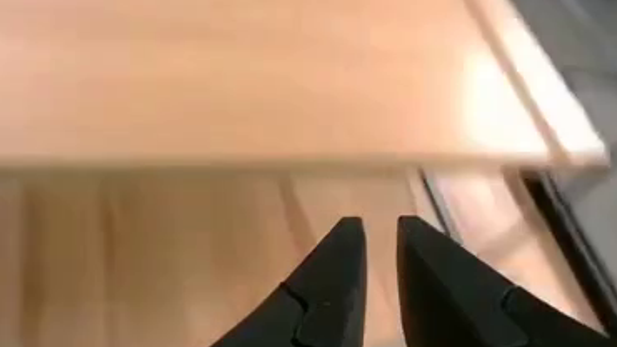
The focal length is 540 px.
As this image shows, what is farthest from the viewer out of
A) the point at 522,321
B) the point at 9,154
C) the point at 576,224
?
the point at 576,224

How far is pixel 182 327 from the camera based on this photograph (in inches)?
12.64

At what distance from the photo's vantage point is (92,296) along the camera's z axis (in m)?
0.315

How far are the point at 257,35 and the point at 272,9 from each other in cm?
2.5

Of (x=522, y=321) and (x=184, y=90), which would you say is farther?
(x=184, y=90)

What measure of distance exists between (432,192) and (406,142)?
193mm

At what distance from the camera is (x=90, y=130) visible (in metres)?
0.208

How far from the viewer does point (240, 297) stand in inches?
13.51

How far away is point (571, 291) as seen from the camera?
1.426 feet

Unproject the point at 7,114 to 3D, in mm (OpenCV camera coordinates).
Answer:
(-108, -21, 200)

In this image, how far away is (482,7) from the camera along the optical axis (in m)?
0.369

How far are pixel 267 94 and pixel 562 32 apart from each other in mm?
2113

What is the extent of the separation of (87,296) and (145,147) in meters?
0.144

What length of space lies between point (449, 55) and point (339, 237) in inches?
9.99

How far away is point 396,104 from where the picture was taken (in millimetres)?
280

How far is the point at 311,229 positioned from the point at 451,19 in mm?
172

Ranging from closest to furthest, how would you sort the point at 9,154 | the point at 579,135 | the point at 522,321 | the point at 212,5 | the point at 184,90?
the point at 522,321, the point at 9,154, the point at 184,90, the point at 212,5, the point at 579,135

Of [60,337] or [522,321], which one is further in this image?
[60,337]

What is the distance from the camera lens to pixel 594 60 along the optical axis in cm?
200.1

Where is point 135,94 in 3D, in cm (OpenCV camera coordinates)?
(-7.0, -3.2, 22.4)

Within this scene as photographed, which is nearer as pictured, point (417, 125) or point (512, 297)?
point (512, 297)

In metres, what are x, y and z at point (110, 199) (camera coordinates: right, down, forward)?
(-0.125, 0.016, 0.353)

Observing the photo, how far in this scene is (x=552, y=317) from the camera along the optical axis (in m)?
0.065
